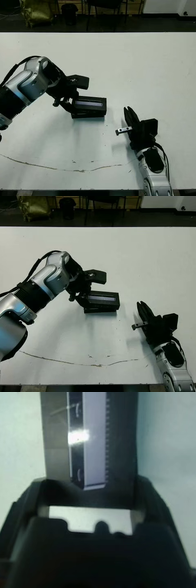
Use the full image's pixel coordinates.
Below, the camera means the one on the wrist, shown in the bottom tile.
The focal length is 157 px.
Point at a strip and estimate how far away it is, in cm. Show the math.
Pixel: (90, 422)
Edge pixels: (83, 426), (105, 426)
Apparent size = 105 - 83 = 22 px
Actual size ≈ 1.4 cm
Depth = focal length × actual size / apparent size = 157 × 1.4 / 22 = 10.0 cm
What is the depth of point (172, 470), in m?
0.131
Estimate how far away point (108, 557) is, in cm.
4.8
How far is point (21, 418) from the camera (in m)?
0.138
